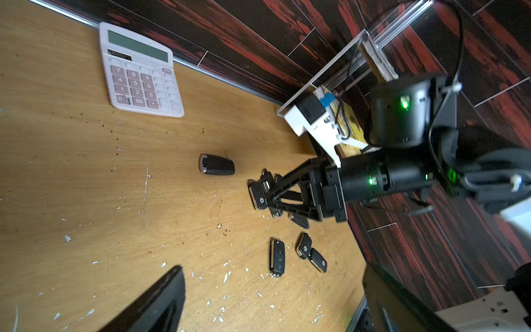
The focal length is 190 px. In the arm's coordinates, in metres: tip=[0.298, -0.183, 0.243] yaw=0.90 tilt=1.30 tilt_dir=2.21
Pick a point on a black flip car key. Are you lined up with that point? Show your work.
Black flip car key: pixel (277, 265)
Going straight down, the gripper lands at: (138, 315)
Gap right in the image ≈ 0.217 m
Gap up in the image ≈ 0.088 m
Image right, in the arm's axes = (cos(yaw), sin(yaw)) = (cos(0.90), sin(0.90)) = (0.622, 0.783)
Image up, in the arm's axes = (-sin(yaw), cos(yaw)) = (-0.783, 0.622)
Move = gap right · image right + gap up · image up = 0.217 · (0.622, 0.783) + 0.088 · (-0.783, 0.622) = (0.066, 0.225) m
Target = tip + move = (0.298, -0.183) + (0.066, 0.225) = (0.364, 0.042) m
Length of the move = √(0.066² + 0.225²) = 0.234 m
Lined up (within 0.02 m)? 0.234 ≥ 0.02, so no
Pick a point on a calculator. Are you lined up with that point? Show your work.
Calculator: pixel (142, 88)
Going straight down, the gripper lands at: (138, 315)
Gap right in the image ≈ -0.132 m (measured parallel to the ground, though from here the point appears right of the landing spot)
Gap up in the image ≈ 0.305 m
Image right, in the arm's axes = (cos(yaw), sin(yaw)) = (cos(0.90), sin(0.90)) = (0.622, 0.783)
Image up, in the arm's axes = (-sin(yaw), cos(yaw)) = (-0.783, 0.622)
Move = gap right · image right + gap up · image up = -0.132 · (0.622, 0.783) + 0.305 · (-0.783, 0.622) = (-0.321, 0.086) m
Target = tip + move = (0.298, -0.183) + (-0.321, 0.086) = (-0.023, -0.097) m
Length of the move = √((-0.321)² + 0.086²) = 0.332 m
Lined up (within 0.02 m)? 0.332 ≥ 0.02, so no
